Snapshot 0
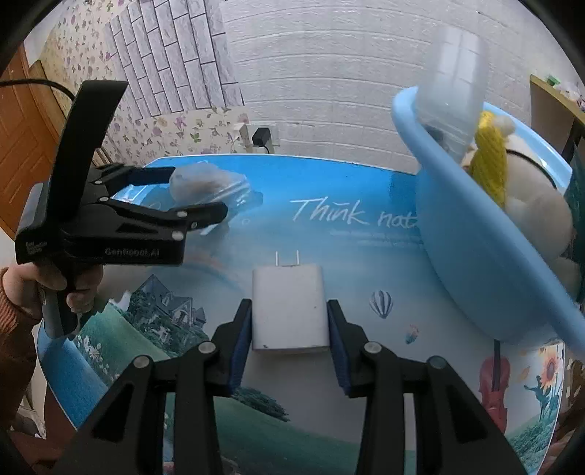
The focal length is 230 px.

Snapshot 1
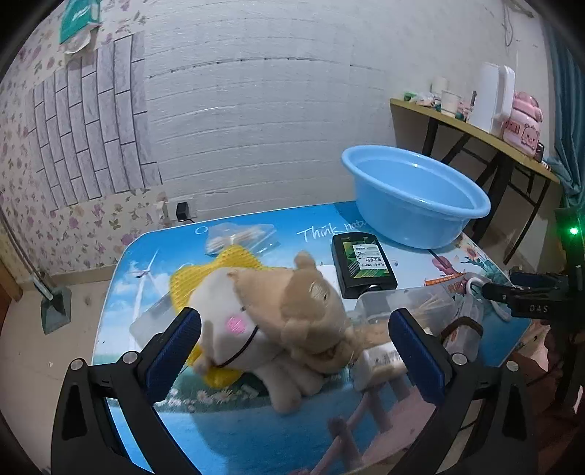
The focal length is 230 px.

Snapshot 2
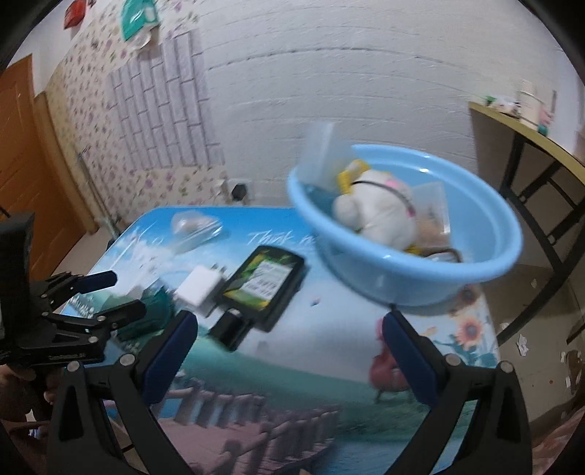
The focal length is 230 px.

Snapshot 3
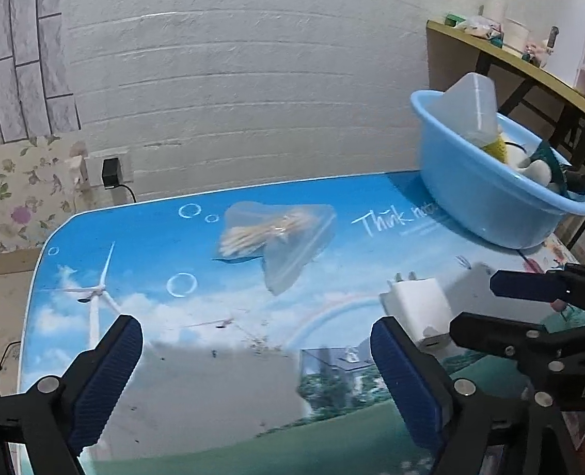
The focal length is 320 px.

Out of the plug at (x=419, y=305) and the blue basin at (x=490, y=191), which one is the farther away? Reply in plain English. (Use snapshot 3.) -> The blue basin.
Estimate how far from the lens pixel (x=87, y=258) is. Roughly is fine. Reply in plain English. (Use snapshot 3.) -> 206 millimeters.
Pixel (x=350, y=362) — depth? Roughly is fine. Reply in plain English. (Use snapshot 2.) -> The camera is 162 millimeters from pixel (x=350, y=362).
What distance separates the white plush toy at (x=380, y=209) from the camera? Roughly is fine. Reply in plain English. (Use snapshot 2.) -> Close to 163 millimeters.
